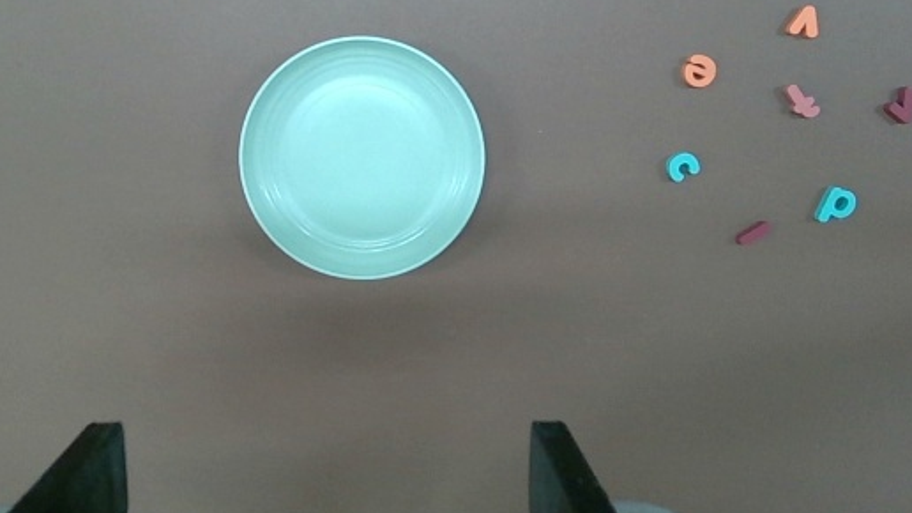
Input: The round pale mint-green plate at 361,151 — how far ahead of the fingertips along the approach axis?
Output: 41.4 centimeters.
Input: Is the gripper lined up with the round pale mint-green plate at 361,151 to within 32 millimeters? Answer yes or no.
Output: No.
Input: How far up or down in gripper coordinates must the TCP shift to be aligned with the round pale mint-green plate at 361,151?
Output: Up: 4.8 centimeters.
